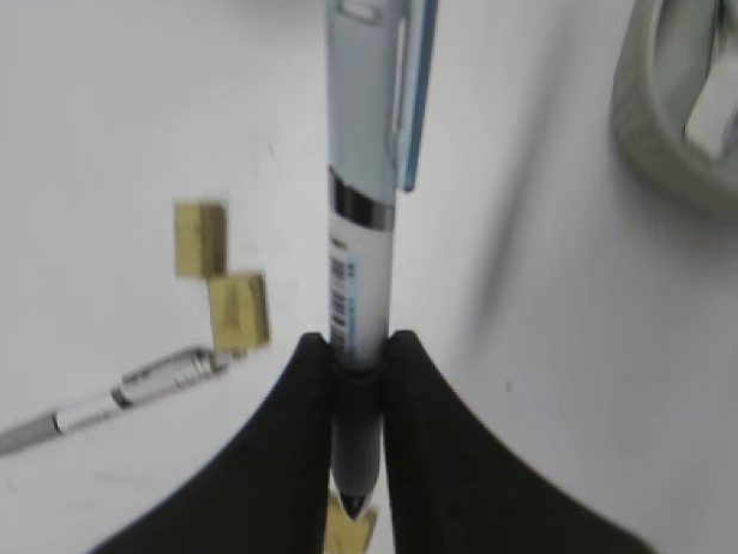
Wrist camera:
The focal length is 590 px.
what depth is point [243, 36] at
Estimated at 24.8 centimeters.
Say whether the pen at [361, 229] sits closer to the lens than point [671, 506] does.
Yes
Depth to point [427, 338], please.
It's roughly 25.7 centimeters from the lens.
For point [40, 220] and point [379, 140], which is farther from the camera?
Probably point [40, 220].
